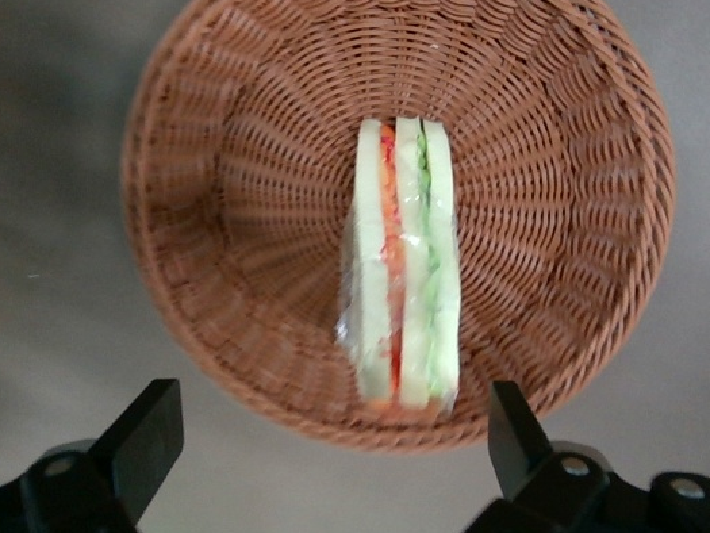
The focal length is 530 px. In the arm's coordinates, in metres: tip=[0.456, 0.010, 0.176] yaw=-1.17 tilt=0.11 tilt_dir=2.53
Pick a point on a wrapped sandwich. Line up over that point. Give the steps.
Wrapped sandwich: at (403, 261)
Going straight down, the gripper lands at: (367, 295)
Gap right in the picture: about 0.016 m
Gap up in the picture: about 0.013 m
Picture right, in the arm's axes = (cos(yaw), sin(yaw)) = (cos(-1.17), sin(-1.17)) = (0.390, -0.921)
Picture up, in the arm's axes = (-sin(yaw), cos(yaw)) = (0.921, 0.390)
Move = gap right * picture right + gap up * picture up = 0.016 * (0.390, -0.921) + 0.013 * (0.921, 0.390) = (0.018, -0.010) m
Target = tip + move = (0.456, 0.010) + (0.018, -0.010) = (0.474, 0.000) m
Distance to move = sqrt(0.018^2 + (-0.010)^2) = 0.021 m
Already lined up (within 0.02 m)? 0.021 >= 0.02, so no
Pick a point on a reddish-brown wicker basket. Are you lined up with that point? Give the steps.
Reddish-brown wicker basket: at (579, 119)
Going straight down, the gripper lands at: (367, 295)
Gap right in the picture: about 0.111 m
Gap up in the picture: about 0.077 m
Picture right, in the arm's axes = (cos(yaw), sin(yaw)) = (cos(-1.17), sin(-1.17)) = (0.390, -0.921)
Picture up, in the arm's axes = (-sin(yaw), cos(yaw)) = (0.921, 0.390)
Move = gap right * picture right + gap up * picture up = 0.111 * (0.390, -0.921) + 0.077 * (0.921, 0.390) = (0.114, -0.072) m
Target = tip + move = (0.456, 0.010) + (0.114, -0.072) = (0.570, -0.062) m
Distance to move = sqrt(0.114^2 + (-0.072)^2) = 0.135 m
Lined up (within 0.02 m)? 0.135 >= 0.02, so no
